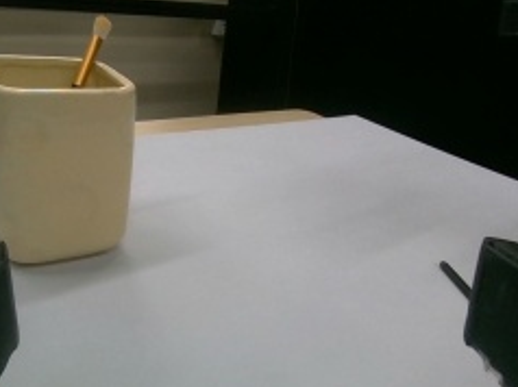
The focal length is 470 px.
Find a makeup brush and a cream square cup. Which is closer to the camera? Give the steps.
Makeup brush: pixel (103, 25), depth ≈ 30.9 cm
Cream square cup: pixel (53, 129), depth ≈ 24.8 cm
Compare the depths: 24.8 < 30.9
Closer to the camera: cream square cup
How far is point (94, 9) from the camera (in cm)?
114.4
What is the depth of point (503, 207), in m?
0.474
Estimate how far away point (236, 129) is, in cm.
58.5
